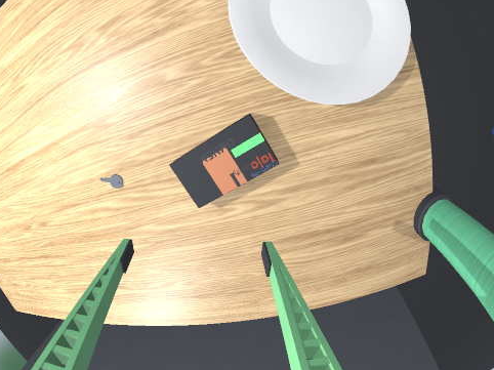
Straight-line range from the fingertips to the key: 30 centimetres.
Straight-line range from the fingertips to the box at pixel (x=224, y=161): 19 centimetres.
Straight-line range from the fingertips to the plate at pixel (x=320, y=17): 33 centimetres.
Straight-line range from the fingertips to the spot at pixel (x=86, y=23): 40 centimetres.
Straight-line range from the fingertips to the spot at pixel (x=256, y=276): 30 centimetres.
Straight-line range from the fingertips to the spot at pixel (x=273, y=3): 32 centimetres.
